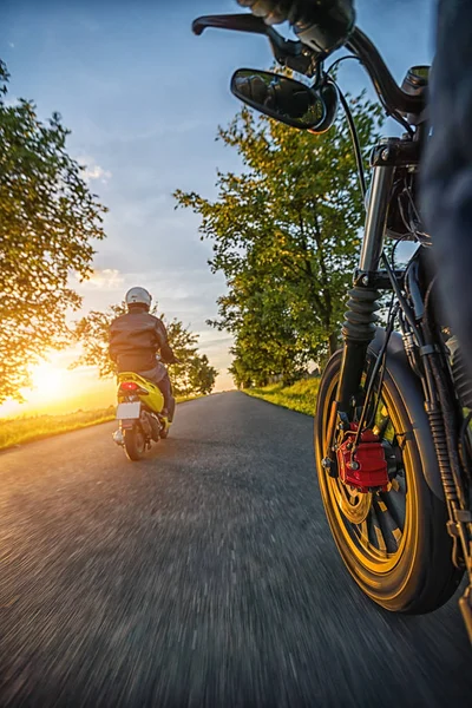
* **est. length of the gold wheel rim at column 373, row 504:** 44.0 cm
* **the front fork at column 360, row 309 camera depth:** 87.0 cm
